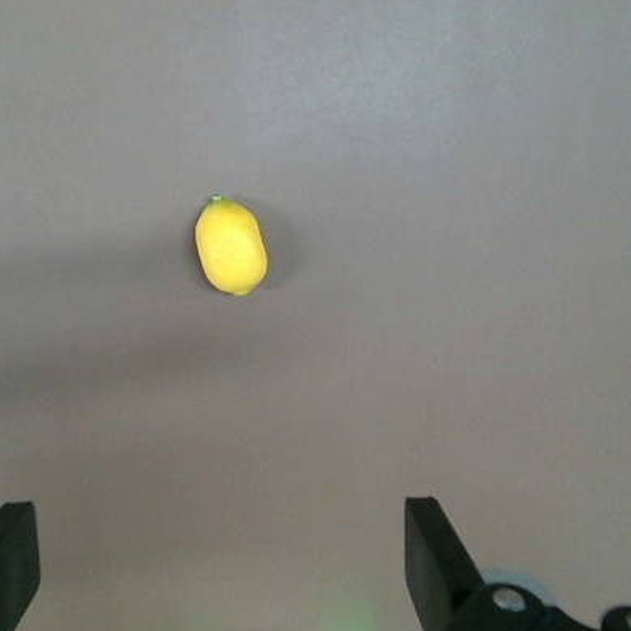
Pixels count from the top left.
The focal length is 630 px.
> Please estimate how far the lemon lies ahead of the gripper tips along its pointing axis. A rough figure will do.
39 centimetres
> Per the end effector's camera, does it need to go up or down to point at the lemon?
up
